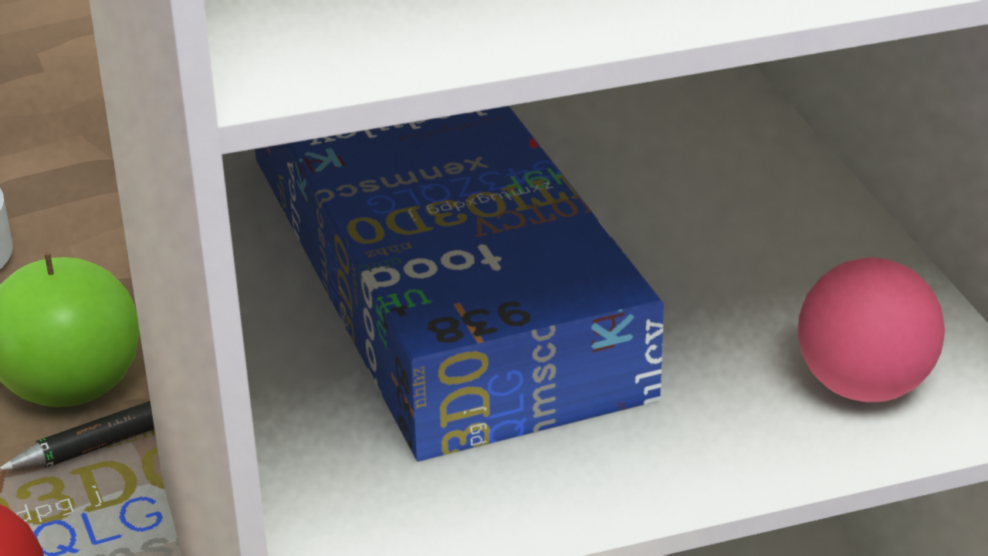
[INFO] the surface at (522, 100) depth (from camera): 0.442 m.
[INFO] nearest pick (the box at (470, 278), the marker at (86, 438)): The box.
[INFO] distance from the marker at (86, 438) to the ball at (871, 330): 0.381 m.
[INFO] depth reading for the surface at (975, 489): 0.641 m.
[INFO] the ball at (871, 330) z-depth: 0.552 m.
